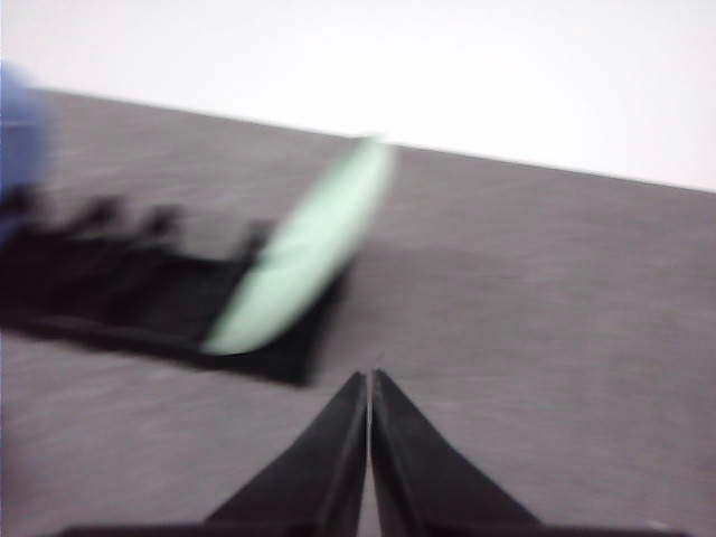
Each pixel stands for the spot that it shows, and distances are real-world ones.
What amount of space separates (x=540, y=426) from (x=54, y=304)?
1.300ft

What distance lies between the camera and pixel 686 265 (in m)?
0.564

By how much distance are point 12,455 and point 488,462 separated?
0.314 m

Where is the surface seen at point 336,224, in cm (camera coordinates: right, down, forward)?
(-1.9, -2.5, 29.6)

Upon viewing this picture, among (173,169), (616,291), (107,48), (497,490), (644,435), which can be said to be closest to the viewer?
(497,490)

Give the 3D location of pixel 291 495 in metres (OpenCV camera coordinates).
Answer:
(-0.011, 0.032, 0.072)

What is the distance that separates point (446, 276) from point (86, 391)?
12.98 inches

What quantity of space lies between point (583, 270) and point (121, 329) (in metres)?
0.448

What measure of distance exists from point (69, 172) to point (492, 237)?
51.7cm

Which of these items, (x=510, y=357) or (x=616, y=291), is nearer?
(x=510, y=357)

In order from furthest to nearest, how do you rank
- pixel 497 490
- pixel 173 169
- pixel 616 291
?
pixel 173 169 → pixel 616 291 → pixel 497 490

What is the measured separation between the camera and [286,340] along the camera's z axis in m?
0.376

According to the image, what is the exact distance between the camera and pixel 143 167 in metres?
0.651

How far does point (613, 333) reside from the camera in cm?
46.5

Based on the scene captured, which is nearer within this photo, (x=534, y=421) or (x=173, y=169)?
(x=534, y=421)

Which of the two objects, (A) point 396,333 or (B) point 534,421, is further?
(A) point 396,333

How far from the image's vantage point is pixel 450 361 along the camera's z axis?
422mm

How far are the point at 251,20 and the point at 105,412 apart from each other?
22.55 inches

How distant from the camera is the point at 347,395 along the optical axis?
0.359 feet

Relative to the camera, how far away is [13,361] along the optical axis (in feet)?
1.270

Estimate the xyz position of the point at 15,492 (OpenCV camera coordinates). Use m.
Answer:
(-0.215, 0.138, 0.307)

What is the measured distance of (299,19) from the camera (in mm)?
700

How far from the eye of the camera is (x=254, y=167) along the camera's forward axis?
0.673m
